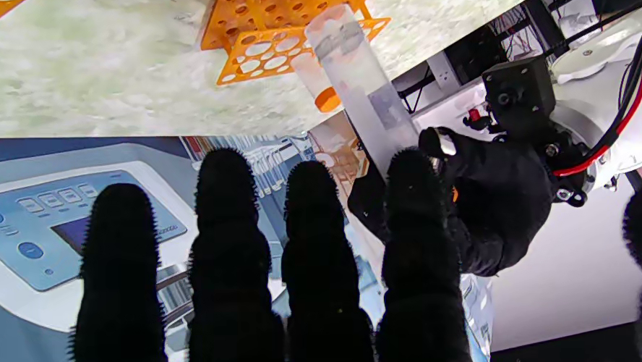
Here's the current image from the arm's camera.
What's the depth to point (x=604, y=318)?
Roughly 3.42 meters
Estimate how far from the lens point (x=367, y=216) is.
Roughly 0.22 meters
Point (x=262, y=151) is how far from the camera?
Roughly 1.24 meters
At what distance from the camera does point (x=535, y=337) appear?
Roughly 3.72 meters
